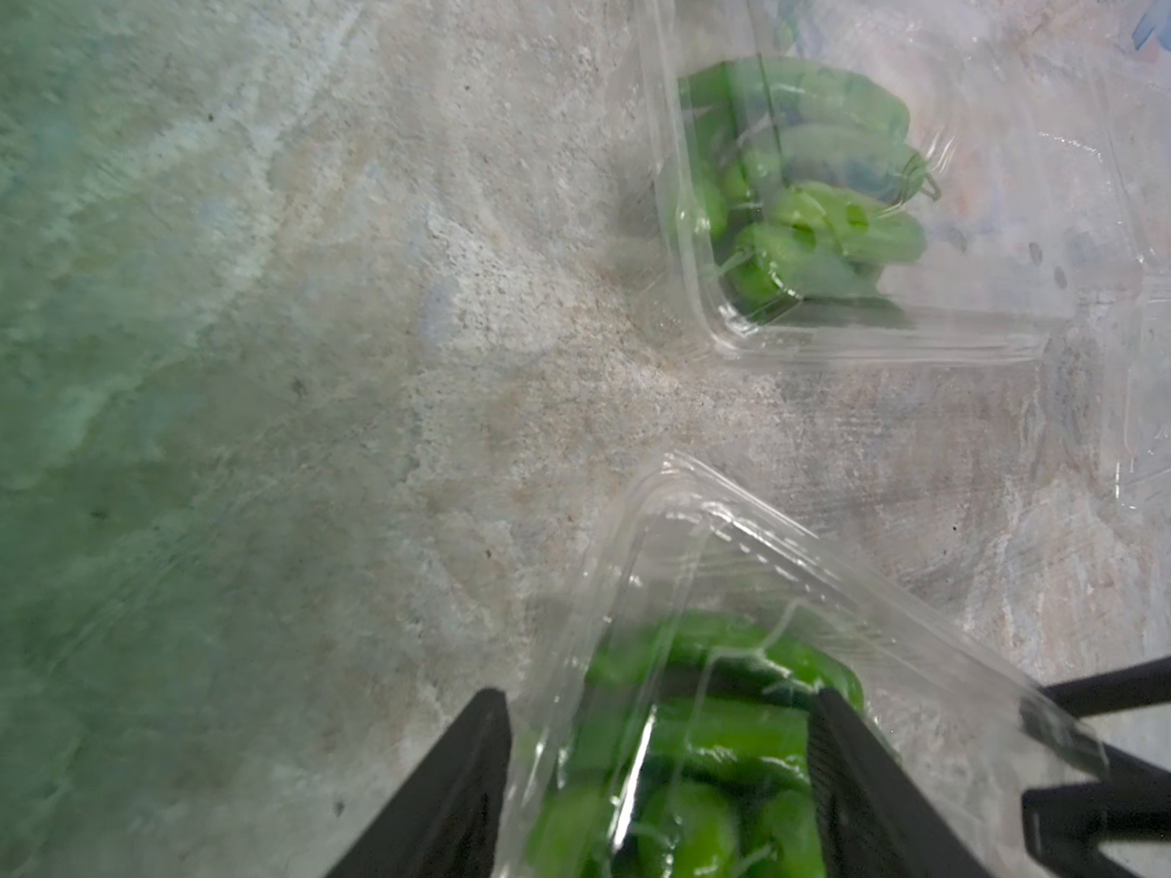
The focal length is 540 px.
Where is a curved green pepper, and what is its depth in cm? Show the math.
Position in the image: (686, 822)
Edges: (636, 829), (739, 829)
Apparent span = 739 - 636 = 103 px
True span ≈ 2.4 cm
Distance from the camera = focal length × true span / apparent span = 540 × 2.4 / 103 = 12.6 cm
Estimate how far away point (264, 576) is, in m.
0.125
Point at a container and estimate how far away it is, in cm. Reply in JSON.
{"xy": [697, 548], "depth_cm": 18.3}
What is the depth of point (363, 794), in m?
0.127
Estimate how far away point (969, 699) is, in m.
0.236
